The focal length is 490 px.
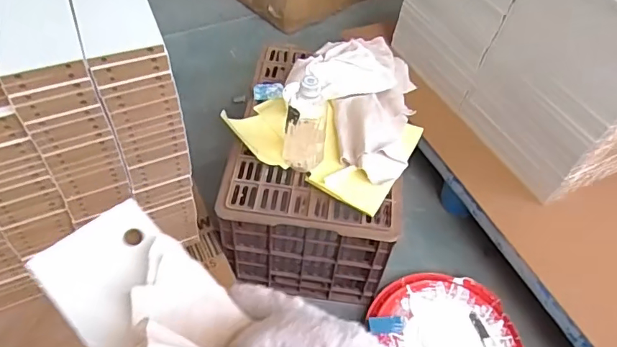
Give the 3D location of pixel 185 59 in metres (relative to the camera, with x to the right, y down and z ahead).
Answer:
(-0.333, -0.307, 1.318)

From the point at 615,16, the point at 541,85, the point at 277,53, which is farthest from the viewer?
the point at 277,53

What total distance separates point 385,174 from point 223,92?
0.619 metres

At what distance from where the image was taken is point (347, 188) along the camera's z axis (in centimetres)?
79.2

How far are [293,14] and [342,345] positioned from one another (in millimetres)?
1225

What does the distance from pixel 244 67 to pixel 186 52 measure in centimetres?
16.4

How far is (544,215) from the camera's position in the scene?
3.536 feet

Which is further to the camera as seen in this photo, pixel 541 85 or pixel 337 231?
pixel 541 85

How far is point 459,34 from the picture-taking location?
3.245ft

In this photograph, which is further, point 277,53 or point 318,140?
point 277,53

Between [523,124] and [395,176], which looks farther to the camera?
[523,124]

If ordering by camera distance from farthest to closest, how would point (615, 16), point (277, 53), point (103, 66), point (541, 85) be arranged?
point (277, 53)
point (541, 85)
point (615, 16)
point (103, 66)

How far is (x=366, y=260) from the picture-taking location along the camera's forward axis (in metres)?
0.851

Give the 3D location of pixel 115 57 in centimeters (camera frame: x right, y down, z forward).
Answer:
(-20.5, -12.3, 51.9)

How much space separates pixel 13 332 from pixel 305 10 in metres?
1.071

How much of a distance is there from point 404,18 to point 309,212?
1.923 ft

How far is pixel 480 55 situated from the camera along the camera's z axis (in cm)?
96.0

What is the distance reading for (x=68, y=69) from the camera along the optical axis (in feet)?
1.669

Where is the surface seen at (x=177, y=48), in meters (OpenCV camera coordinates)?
(-0.357, -0.341, 1.335)

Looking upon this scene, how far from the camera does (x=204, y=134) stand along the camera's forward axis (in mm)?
1242

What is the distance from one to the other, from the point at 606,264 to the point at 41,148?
1.027 meters

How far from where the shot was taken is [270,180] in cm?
81.8

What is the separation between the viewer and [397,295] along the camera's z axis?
93.1cm
